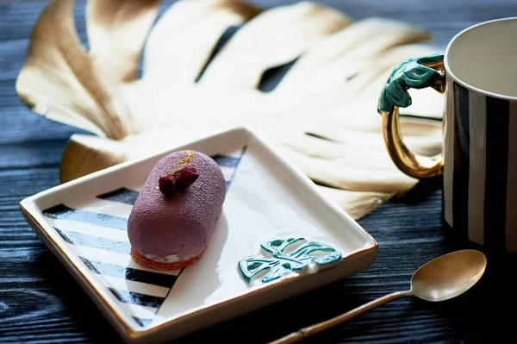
Next, the distance between the spoon bowl near (448, 275) and the gold mug handle near (402, 99). I need it in inches. Answer in JSON.
=> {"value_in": 4.1}
From where this photo was taken, how far away is the spoon bowl near (448, 275), in inches? Answer in JSON.
=> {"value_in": 23.5}
Report the depth value at the purple mousse cake. I need it in inches. Answer in JSON.
=> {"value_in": 23.3}
What depth does the camera see the gold mug handle near (402, 99) at, in inches? Answer in JSON.
=> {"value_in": 24.4}
